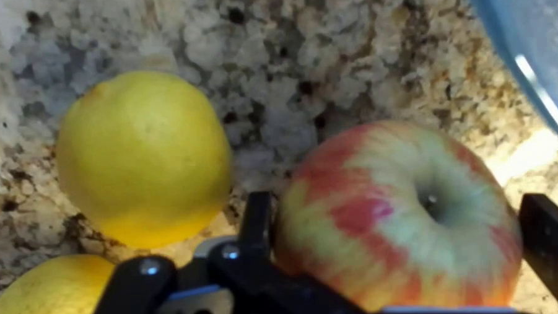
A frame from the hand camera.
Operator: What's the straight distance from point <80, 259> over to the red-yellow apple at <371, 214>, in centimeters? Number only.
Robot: 13.7
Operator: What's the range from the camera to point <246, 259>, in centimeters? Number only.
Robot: 11.2
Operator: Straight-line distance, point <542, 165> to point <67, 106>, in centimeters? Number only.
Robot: 19.9
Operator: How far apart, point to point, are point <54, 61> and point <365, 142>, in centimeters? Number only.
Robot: 12.6
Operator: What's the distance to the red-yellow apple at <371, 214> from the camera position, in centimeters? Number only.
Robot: 12.1
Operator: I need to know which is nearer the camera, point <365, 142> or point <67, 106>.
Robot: point <365, 142>
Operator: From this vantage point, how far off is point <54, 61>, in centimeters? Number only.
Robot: 18.5
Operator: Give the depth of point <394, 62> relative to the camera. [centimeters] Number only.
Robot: 17.4
